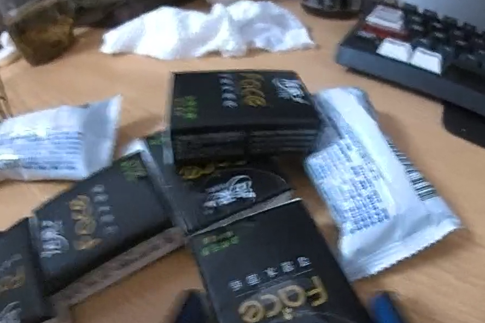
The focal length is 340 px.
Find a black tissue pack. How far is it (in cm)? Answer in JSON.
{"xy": [292, 319], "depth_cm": 10.1}
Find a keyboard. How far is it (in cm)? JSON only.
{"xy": [428, 53], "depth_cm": 20.6}
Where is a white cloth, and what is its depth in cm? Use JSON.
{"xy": [164, 33], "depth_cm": 23.7}
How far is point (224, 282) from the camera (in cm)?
10.9
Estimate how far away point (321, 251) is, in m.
0.116
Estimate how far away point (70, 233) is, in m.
0.119
